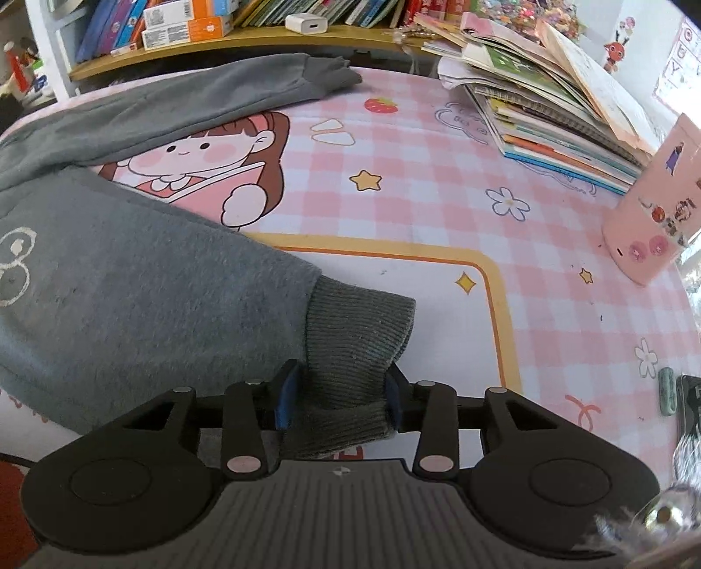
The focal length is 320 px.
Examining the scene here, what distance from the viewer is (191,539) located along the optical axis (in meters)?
0.04

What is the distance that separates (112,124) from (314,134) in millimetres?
240

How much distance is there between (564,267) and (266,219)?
0.23m

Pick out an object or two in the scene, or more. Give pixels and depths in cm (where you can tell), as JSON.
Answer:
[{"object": "wooden bookshelf", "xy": [246, 44], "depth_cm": 36.5}, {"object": "pink stickered cup", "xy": [653, 214]}]

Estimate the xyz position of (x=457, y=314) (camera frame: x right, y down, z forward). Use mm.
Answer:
(73, 14, 193)

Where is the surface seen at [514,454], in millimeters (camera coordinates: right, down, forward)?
(36, 34, 54)

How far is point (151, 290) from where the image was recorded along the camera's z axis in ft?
0.52

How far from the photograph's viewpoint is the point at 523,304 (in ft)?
0.66

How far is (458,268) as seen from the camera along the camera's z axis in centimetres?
21.0

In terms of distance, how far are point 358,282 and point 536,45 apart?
35.2 cm

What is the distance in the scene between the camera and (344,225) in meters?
0.22

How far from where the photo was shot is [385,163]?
10.32 inches

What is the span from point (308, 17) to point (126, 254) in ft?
1.34

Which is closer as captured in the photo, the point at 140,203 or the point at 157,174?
the point at 140,203

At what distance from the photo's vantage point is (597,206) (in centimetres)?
27.0

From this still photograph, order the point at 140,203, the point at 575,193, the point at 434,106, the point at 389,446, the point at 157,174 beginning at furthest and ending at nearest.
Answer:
the point at 434,106, the point at 575,193, the point at 157,174, the point at 140,203, the point at 389,446

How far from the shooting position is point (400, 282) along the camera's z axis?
7.95 inches

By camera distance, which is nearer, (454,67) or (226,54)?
(454,67)
